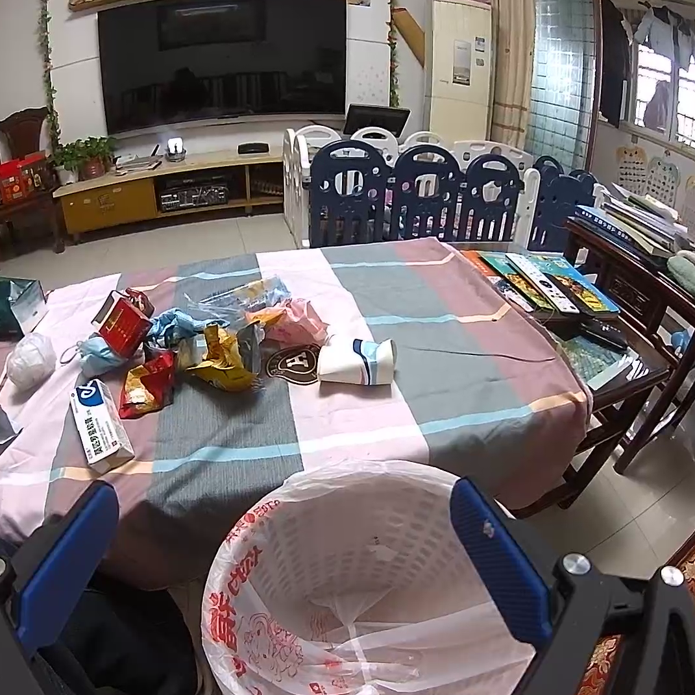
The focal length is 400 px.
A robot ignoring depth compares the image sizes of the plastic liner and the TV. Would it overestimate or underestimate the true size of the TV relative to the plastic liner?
Underestimate.

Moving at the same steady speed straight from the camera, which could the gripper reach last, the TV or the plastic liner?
The TV.

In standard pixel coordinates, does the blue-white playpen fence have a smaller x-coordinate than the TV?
No.

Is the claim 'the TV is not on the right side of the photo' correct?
Yes.

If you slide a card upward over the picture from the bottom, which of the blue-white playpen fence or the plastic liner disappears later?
The blue-white playpen fence.

